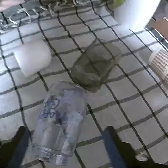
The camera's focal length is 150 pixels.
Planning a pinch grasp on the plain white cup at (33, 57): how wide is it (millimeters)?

71mm.

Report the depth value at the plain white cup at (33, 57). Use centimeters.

27cm.

